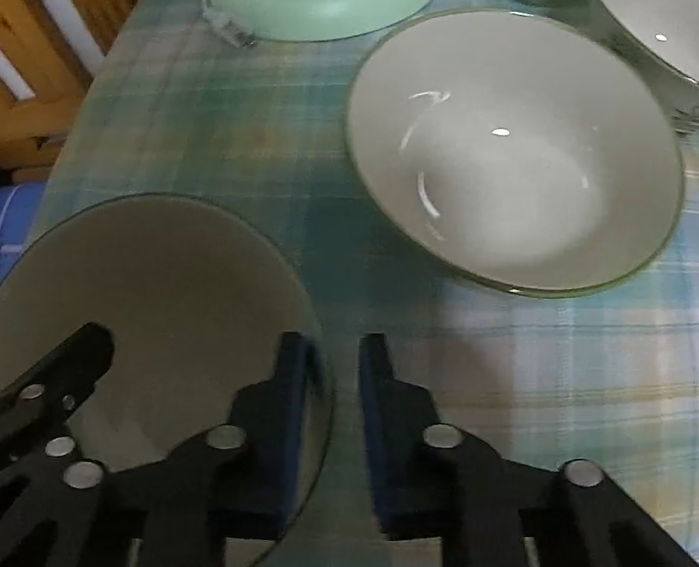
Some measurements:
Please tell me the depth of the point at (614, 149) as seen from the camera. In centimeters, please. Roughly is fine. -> 16 cm.
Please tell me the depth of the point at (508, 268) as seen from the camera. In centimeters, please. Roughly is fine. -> 18 cm.
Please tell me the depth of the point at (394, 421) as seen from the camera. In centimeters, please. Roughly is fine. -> 9 cm.
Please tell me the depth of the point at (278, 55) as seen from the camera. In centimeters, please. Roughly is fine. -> 25 cm.
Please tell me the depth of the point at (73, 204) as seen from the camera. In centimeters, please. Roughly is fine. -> 22 cm.
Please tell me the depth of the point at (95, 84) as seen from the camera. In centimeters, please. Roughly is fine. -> 26 cm.
